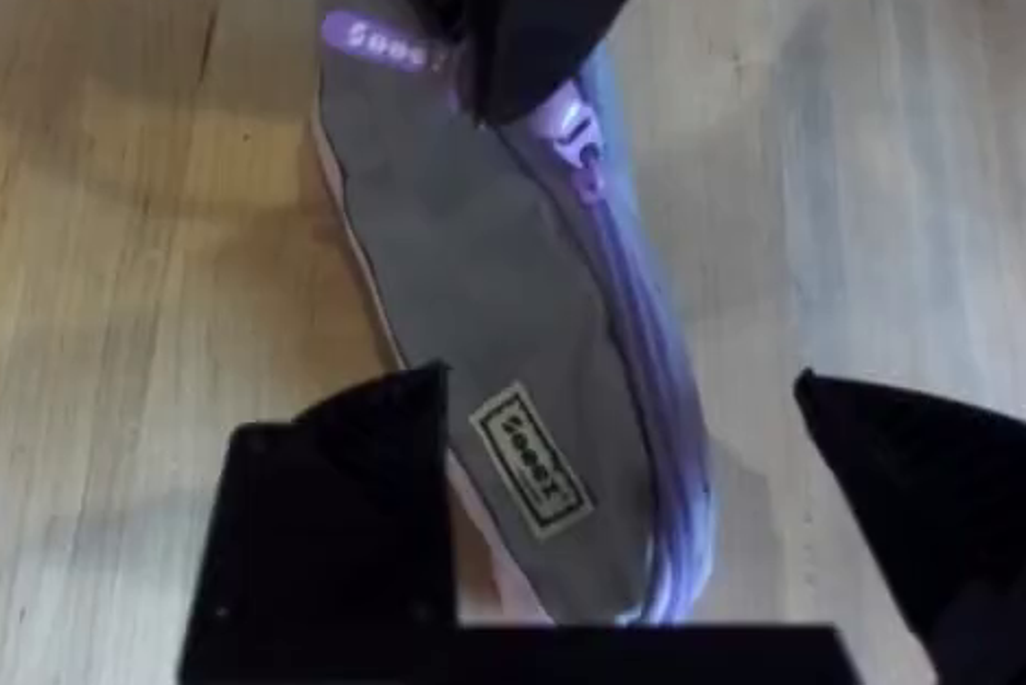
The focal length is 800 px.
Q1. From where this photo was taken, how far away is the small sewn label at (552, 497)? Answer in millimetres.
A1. 214 millimetres

